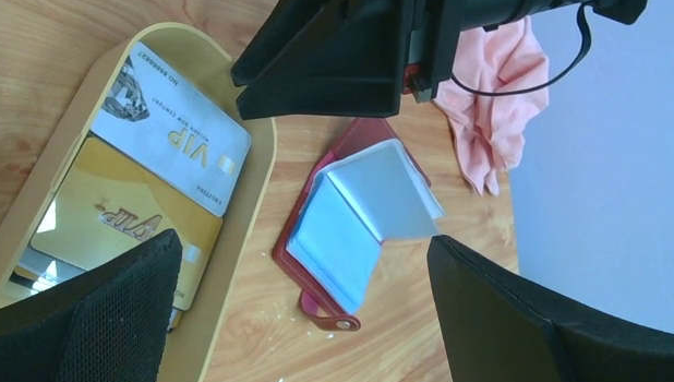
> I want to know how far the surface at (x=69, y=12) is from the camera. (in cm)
22.3 cm.
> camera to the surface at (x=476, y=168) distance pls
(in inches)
24.1 in.
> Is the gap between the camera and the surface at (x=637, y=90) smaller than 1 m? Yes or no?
Yes.
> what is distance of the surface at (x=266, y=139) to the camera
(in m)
0.273 m.
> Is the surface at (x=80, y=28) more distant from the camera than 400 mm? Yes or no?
No.
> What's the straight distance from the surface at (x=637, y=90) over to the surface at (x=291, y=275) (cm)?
61.3 cm.
